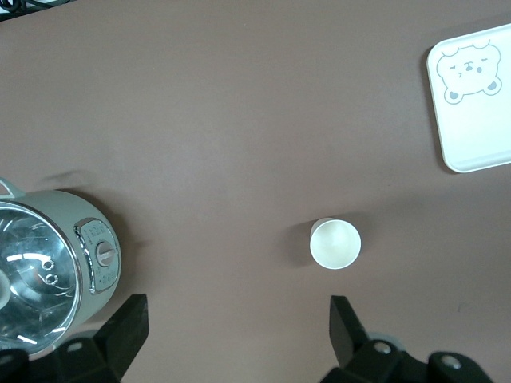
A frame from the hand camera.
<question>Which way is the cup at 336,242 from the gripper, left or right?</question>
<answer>right</answer>
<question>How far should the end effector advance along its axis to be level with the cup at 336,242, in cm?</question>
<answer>33.4 cm</answer>
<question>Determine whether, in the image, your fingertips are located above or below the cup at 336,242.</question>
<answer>below</answer>
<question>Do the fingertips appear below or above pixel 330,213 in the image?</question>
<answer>below</answer>
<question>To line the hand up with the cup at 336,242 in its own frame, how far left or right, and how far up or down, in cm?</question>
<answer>right by 13.7 cm, then down by 4.5 cm</answer>
